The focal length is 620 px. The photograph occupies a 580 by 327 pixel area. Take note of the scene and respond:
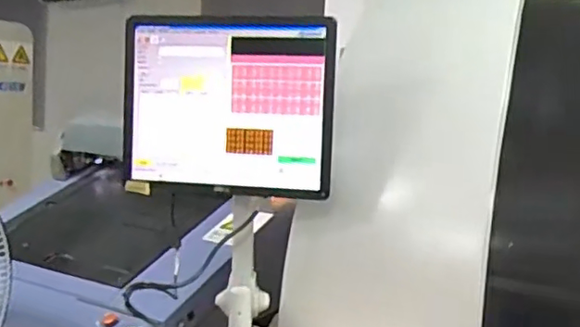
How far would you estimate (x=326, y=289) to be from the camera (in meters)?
1.091

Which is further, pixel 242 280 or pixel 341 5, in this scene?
pixel 341 5

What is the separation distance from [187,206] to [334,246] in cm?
90.0

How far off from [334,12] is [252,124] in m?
1.095

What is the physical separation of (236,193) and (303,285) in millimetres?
205

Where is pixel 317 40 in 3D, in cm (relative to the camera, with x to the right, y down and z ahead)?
(4.5, -20.3, 102.0)

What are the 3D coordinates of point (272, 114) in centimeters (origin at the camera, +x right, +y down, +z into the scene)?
(-2.9, -8.4, 105.4)

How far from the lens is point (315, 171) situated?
3.389 ft

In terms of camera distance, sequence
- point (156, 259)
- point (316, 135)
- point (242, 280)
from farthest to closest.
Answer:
point (156, 259)
point (242, 280)
point (316, 135)

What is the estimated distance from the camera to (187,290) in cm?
167.0

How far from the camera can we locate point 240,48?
1056mm

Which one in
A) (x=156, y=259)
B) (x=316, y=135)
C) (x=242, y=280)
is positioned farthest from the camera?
(x=156, y=259)

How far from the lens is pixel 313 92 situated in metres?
1.031

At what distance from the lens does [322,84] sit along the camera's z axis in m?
1.028

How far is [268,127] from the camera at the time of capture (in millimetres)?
1059

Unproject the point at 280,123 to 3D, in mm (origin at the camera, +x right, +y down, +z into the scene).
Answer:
(-17, -68, 1052)

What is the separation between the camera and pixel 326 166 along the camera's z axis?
103.7 centimetres

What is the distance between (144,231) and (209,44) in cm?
101.3

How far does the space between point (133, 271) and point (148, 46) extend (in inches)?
39.54

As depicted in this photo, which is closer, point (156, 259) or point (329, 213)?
point (329, 213)

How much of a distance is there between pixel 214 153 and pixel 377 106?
0.298 metres

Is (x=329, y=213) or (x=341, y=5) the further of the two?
(x=341, y=5)

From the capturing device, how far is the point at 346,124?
1.092 m
